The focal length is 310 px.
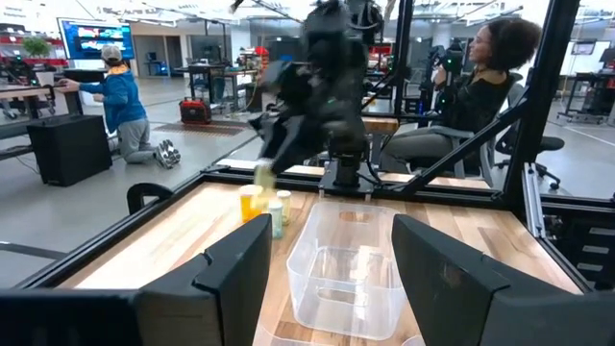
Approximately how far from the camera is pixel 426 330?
84 millimetres

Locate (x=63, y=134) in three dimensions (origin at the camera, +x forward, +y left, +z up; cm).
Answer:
(285.8, 228.2, 38.5)

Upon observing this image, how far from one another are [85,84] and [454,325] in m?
4.342

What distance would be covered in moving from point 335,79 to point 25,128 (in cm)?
376.2

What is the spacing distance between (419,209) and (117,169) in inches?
140.46

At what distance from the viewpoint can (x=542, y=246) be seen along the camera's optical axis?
1.862ft

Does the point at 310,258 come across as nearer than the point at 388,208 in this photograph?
Yes

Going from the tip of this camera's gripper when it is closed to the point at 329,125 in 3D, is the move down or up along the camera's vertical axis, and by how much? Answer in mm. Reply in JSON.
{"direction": "up", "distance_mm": 88}

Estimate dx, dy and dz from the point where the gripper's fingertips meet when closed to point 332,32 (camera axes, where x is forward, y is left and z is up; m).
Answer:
(0.279, -0.019, 0.199)

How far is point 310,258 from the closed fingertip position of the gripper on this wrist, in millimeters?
422

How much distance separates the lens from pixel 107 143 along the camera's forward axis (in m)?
3.354

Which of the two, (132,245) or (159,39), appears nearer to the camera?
(132,245)

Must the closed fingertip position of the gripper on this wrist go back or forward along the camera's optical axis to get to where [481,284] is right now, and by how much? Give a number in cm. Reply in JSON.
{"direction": "back", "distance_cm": 4.8}

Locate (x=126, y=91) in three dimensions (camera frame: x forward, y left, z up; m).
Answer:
(3.132, 1.859, 0.850)

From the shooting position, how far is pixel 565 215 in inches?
26.59

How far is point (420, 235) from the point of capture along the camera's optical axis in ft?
0.284

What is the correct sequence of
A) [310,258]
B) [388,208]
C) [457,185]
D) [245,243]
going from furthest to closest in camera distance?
[457,185] > [388,208] > [310,258] > [245,243]

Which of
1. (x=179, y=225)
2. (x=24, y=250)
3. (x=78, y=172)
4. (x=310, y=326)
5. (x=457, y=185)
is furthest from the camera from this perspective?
(x=78, y=172)

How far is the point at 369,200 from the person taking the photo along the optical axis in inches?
29.01

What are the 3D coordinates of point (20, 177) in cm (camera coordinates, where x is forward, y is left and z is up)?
(309.8, 290.8, -1.8)

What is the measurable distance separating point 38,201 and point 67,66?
5.969ft

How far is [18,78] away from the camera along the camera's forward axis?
302.9cm

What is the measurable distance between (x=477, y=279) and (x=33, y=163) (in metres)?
4.630

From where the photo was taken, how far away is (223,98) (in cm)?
528.3

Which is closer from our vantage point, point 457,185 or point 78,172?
point 457,185

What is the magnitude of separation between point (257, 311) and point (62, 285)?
50.4 centimetres

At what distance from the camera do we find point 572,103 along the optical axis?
4.565 m
